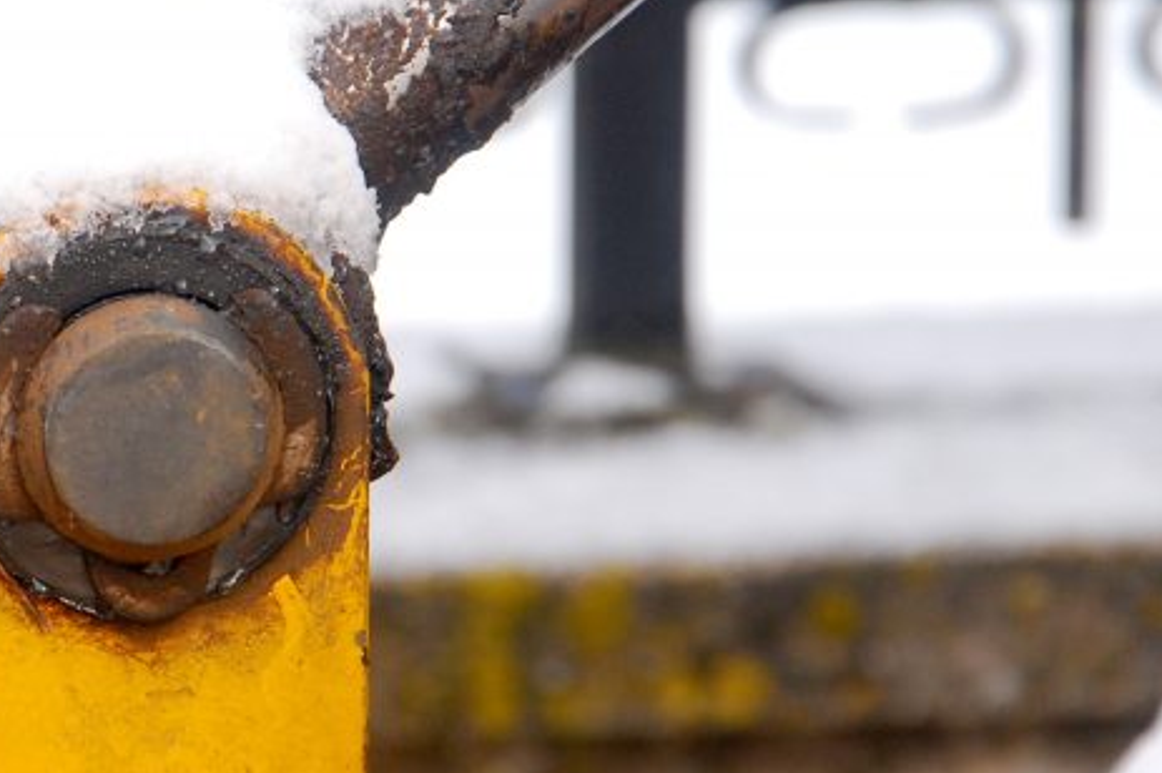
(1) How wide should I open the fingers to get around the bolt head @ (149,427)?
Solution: My estimate is 5.0 centimeters.
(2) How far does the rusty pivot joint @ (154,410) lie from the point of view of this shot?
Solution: 70.7 centimeters.
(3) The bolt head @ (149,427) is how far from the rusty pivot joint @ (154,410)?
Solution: approx 0.3 centimeters
